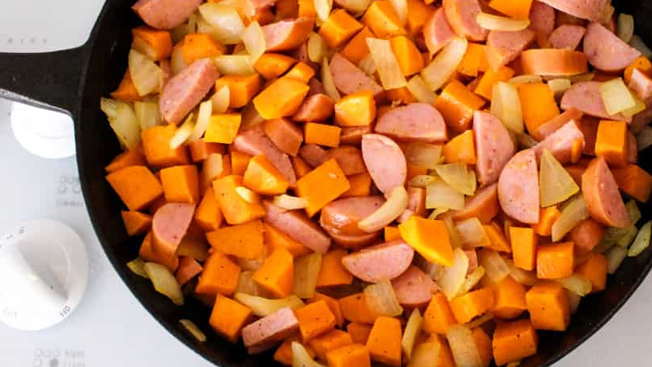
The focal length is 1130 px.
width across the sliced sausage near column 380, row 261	0.026 meters.
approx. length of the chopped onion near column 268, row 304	0.036 meters.
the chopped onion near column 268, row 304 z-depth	0.581 meters.
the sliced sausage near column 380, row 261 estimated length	0.036 meters.
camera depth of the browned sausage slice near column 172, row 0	0.623 meters.
